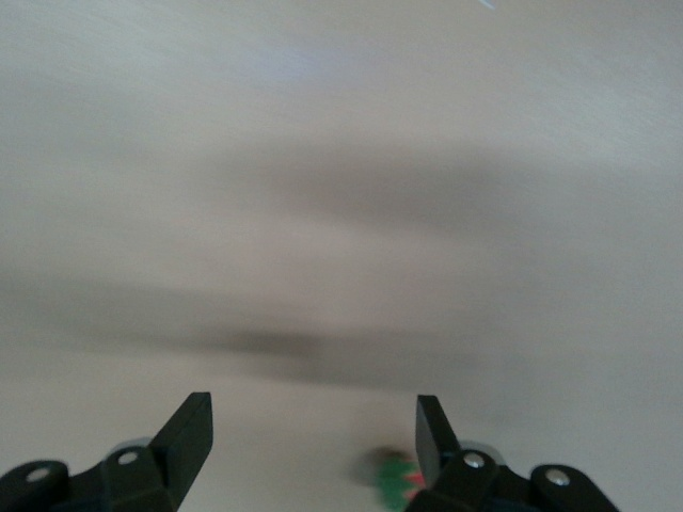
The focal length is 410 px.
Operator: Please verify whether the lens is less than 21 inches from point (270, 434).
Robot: Yes.
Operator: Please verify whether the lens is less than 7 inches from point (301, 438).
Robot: No.
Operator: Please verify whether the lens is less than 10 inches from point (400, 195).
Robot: Yes.
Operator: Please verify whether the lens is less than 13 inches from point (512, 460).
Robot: Yes.
